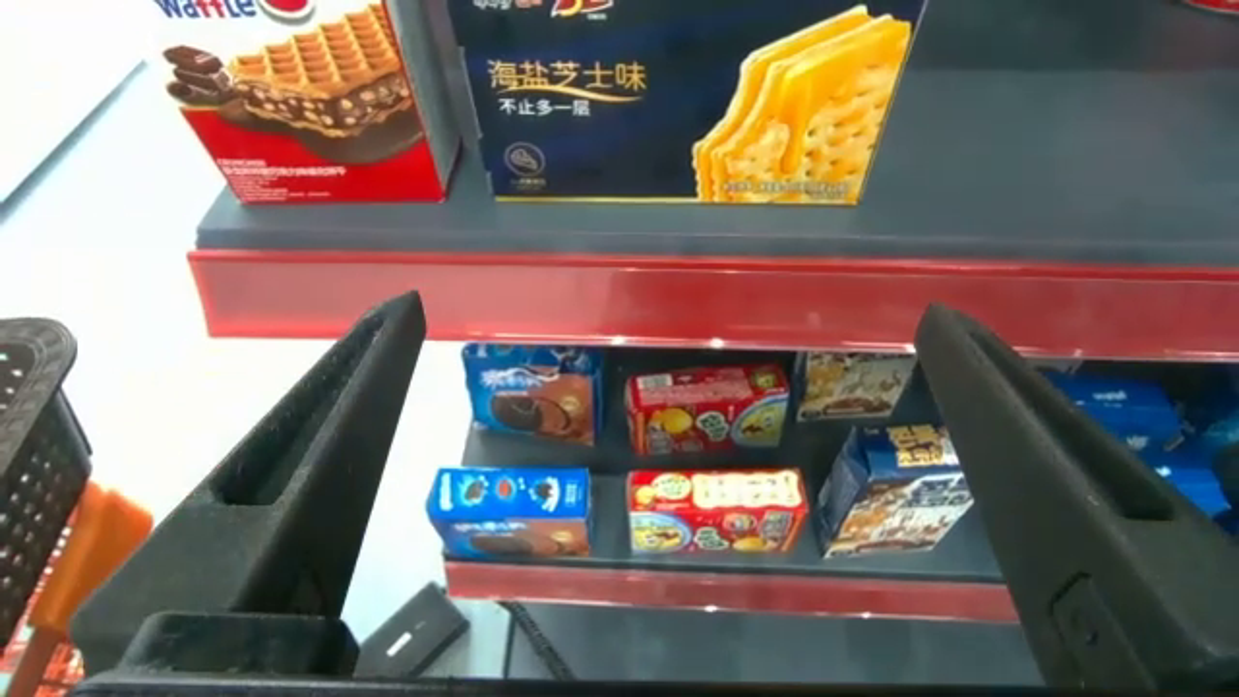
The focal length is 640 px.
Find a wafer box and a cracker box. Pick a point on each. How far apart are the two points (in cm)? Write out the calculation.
Wafer box: at (308, 97), depth ≈ 24.3 cm
Cracker box: at (676, 97), depth ≈ 23.5 cm
Gap in the image plane ≈ 13.9 cm
Depth gap = 24.3 − 23.5 = 0.8 cm
Distance = √(gap in the image plane² + depth gap²) = √(13.9² + 0.8²) = 13.9 cm
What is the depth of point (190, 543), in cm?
7.2
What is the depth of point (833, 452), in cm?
61.1
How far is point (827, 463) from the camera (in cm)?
60.7
